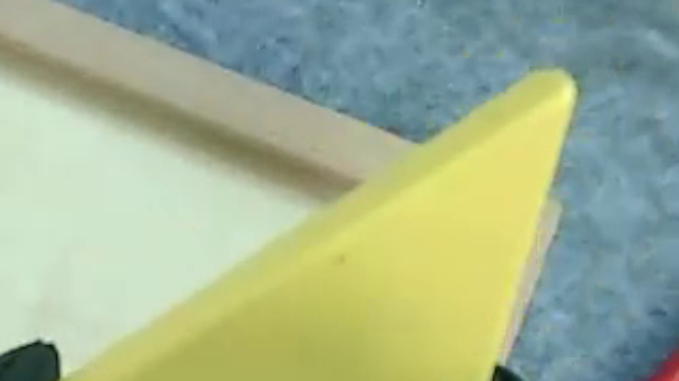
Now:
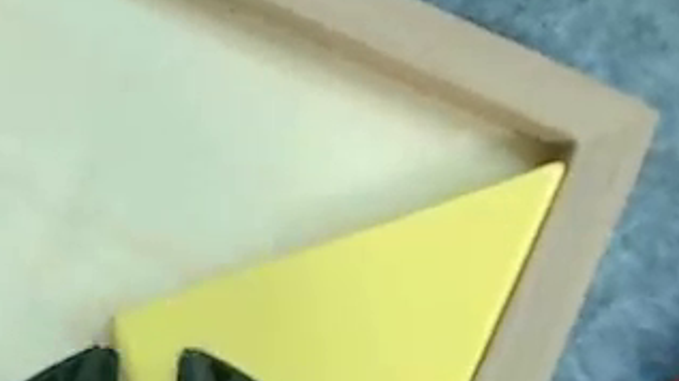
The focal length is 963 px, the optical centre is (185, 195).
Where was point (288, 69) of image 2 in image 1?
[229, 184]
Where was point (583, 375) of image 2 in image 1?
out of view
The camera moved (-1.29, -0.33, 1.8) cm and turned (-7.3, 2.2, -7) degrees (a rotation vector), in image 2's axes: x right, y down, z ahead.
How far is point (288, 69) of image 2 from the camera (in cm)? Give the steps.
Same point in image 1: (229, 184)
Lens distortion: small
Without the rotation = (229, 184) rotated by (7.3, -2.2, 7) degrees = (201, 64)
Disparity in x = 201 − 288 = -87 px
Pixels from centre = 201 − 185 = 16 px
Depth = (focal length × move right − pixels from centre × move ahead) ÷ disparity = (963 × (-1.29) − 16 × 1.8) ÷ (-87) = (-1242.27 − 28.8) ÷ (-87) = -1271.07 ÷ (-87) = 14.6 cm
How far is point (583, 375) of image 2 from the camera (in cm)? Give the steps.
Same point in image 1: out of view, so can't triangulate
Estimated depth ≈ 14.5 cm
